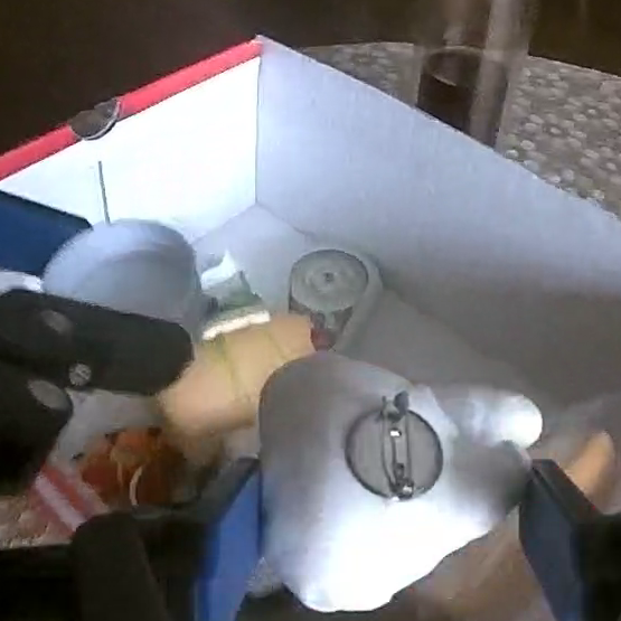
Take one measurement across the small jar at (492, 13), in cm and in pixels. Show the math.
Real span ~ 6.4 cm
Edge pixels: (418, 0), (535, 21)
Span in the image = sqrt((535 - 418)**2 + (21 - 0)**2) = 119 px
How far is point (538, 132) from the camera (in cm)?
56.3
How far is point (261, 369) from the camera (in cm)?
31.2
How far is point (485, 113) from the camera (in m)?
0.474
